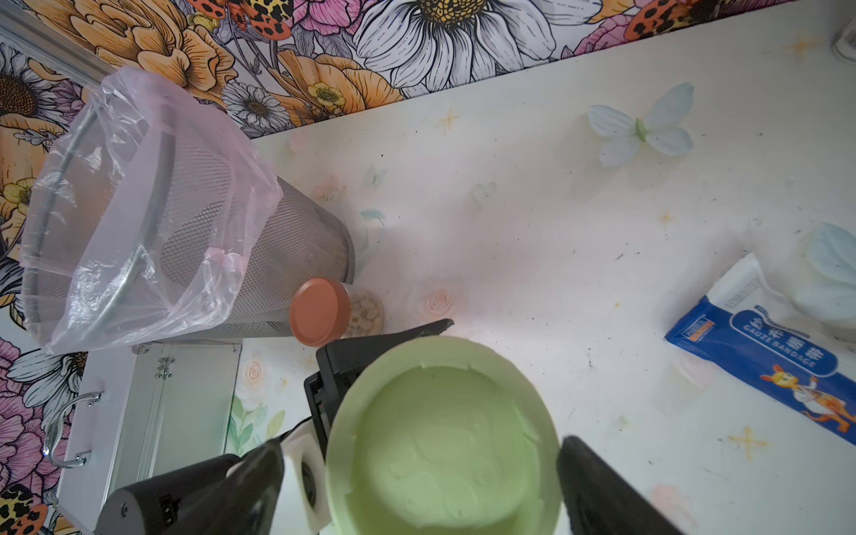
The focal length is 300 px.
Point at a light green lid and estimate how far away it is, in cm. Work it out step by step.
Pixel: (444, 444)
Edge pixels: (330, 435), (556, 435)
Size in pixels = 556 - 330 = 226 px
Physical size ~ 7.4 cm
Depth = focal length * physical size / size in pixels = 300 * 7.4 / 226 = 9.8 cm
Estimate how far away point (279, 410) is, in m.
0.508
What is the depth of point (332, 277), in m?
0.449
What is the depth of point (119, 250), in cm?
22.6
